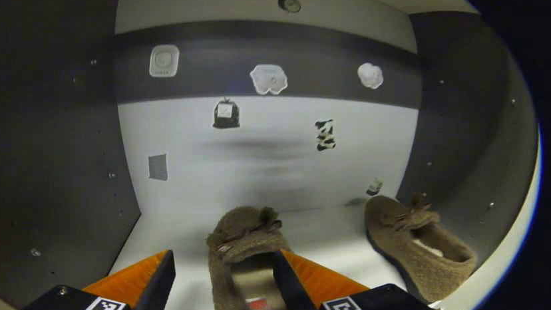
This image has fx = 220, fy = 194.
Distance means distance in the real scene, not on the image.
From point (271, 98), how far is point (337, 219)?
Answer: 228 millimetres
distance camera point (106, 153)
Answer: 194 millimetres
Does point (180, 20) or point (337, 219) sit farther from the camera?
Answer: Point (337, 219)
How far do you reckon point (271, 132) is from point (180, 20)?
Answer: 210 millimetres
